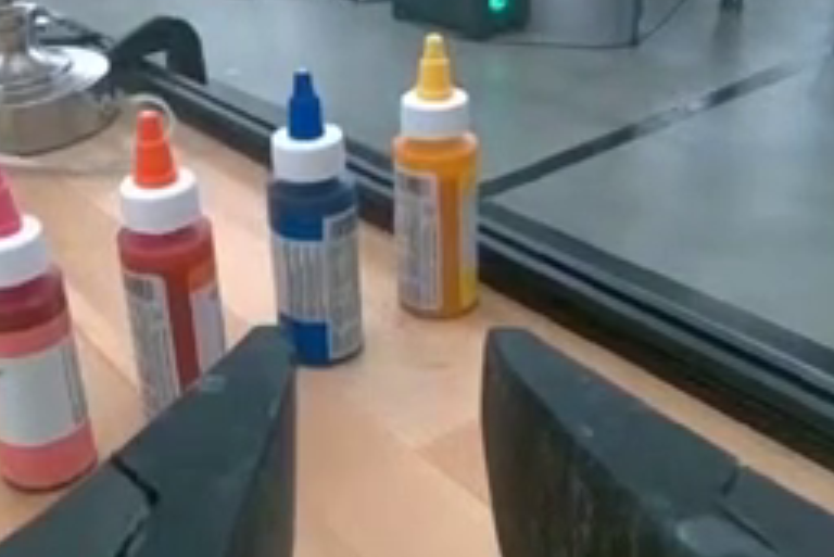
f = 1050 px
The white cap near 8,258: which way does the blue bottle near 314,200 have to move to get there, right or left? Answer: left
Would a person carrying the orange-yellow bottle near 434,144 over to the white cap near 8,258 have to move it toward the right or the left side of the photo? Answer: left
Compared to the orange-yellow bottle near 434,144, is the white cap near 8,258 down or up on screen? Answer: down
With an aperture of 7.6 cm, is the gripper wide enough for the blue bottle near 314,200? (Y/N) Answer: Y
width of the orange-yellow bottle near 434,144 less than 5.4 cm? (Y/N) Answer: Y
